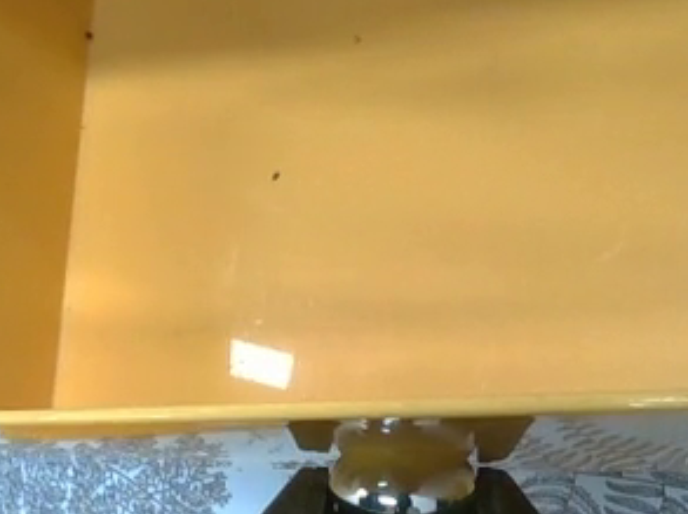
<question>Which of these is closer to the viewer: pixel (x=297, y=153) or pixel (x=618, y=501)?</question>
<answer>Pixel (x=297, y=153).</answer>
<question>Which of these is closer to the viewer: pixel (x=132, y=5) or pixel (x=538, y=292)?</question>
<answer>Pixel (x=538, y=292).</answer>
<question>How far into the scene is pixel (x=88, y=393), counting from the camera? Say it as you would aloud.</question>
<answer>Eight inches.</answer>
<question>Give me the range from the camera to pixel (x=69, y=200). Say it as you would aloud.</question>
<answer>Nine inches.</answer>
<question>For this image, determine the depth of pixel (x=153, y=97). Say it as you would aloud.</question>
<answer>Nine inches.</answer>
<question>Let me check the distance from pixel (x=88, y=393) to pixel (x=538, y=292). Say it as you would aloud.</question>
<answer>Four inches.</answer>
